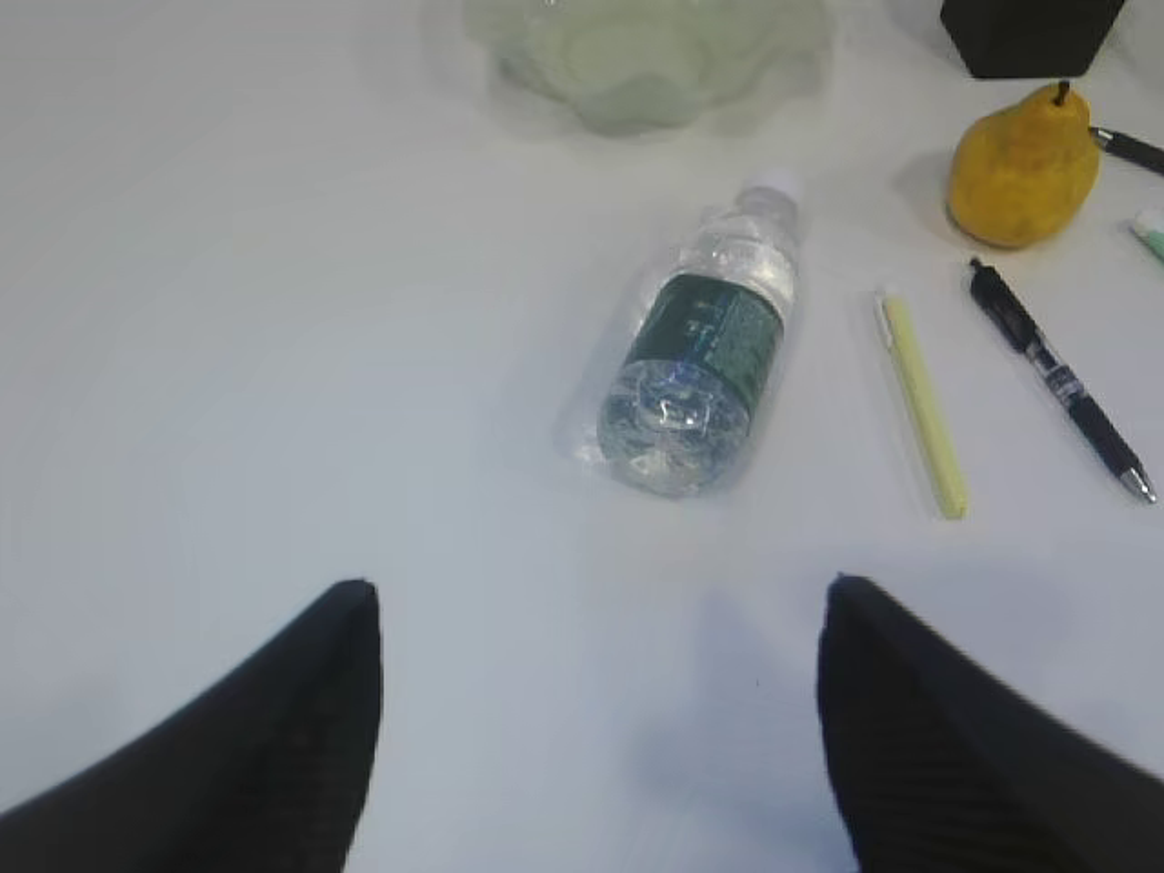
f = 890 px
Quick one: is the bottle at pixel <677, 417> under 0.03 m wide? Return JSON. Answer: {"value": false}
